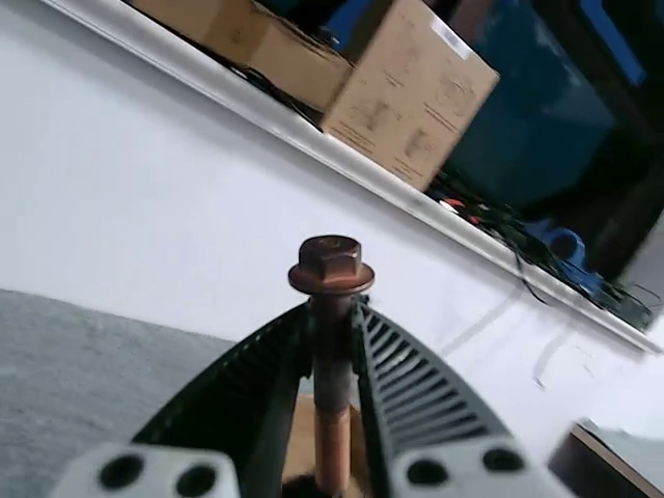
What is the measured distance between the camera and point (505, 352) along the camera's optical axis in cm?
84.1

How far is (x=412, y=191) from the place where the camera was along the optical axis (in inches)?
21.52

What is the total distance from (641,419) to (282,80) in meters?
1.404

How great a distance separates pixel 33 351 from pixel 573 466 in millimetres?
1223

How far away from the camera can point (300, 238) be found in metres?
0.547

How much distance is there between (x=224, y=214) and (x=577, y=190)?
2.386 feet

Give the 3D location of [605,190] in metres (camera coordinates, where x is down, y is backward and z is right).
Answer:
(-0.118, -0.946, 0.552)

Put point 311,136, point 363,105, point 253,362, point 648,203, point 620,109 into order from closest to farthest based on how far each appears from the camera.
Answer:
point 253,362 → point 311,136 → point 363,105 → point 620,109 → point 648,203

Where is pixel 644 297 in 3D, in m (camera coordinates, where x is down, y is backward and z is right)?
(0.105, -1.018, 0.680)

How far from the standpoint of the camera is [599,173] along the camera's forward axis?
0.917 m

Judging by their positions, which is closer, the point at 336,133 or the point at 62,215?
the point at 62,215

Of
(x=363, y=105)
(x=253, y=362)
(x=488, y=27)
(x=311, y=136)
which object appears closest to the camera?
(x=253, y=362)

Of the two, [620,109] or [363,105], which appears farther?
[620,109]

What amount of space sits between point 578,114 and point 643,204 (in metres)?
0.283

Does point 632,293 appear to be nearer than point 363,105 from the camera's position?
No

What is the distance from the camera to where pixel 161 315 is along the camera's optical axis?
0.503 metres

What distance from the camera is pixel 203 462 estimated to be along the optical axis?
73 mm

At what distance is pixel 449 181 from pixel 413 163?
0.629 ft

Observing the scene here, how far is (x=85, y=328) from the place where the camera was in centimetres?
42.6

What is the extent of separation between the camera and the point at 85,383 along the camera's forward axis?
0.359 metres

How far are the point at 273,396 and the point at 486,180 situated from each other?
2.504 feet

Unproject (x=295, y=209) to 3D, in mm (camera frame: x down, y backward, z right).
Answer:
(-45, -528, -41)

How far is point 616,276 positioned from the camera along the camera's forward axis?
1.016 m
